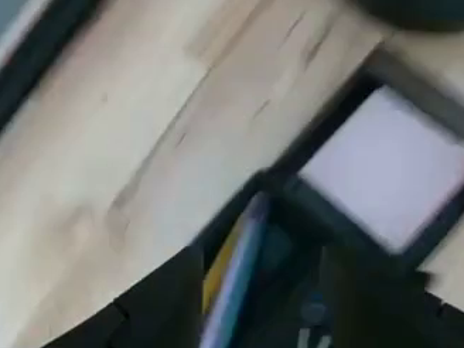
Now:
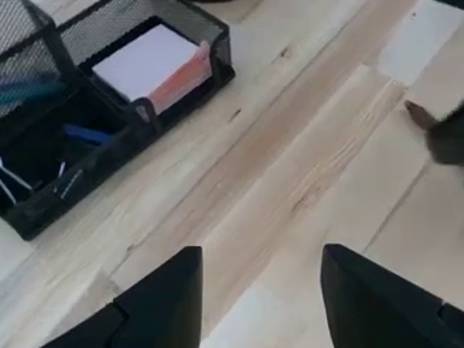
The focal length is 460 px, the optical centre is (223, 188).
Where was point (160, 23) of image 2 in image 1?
[380, 87]
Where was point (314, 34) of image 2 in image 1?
out of view
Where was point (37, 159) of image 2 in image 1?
[268, 326]
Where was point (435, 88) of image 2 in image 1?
out of view
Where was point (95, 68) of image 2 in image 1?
[305, 177]
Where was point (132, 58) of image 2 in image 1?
[352, 158]
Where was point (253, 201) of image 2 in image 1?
out of view
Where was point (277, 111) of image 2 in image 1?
out of view
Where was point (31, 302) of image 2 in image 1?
out of view
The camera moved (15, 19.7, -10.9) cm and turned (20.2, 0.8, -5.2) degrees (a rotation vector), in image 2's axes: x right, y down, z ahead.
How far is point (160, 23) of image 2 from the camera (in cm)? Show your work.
In image 1: (380, 87)
Lens distortion: small
Without the rotation = (380, 87) rotated by (-20.2, -0.8, 5.2) degrees = (372, 265)
Shift in y = 265 - 23 = 242 px
Pixels from centre = 265 - 188 = 77 px
Depth = (focal length * move down - pixels from centre * move ahead) / shift = (460 * 19.7 - 77 * (-10.9)) / 242 = (9062 - (-839.3)) / 242 = 9901.3 / 242 = 40.9 cm
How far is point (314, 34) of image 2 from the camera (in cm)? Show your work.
In image 1: out of view, so can't triangulate
Estimated depth ~ 40.0 cm
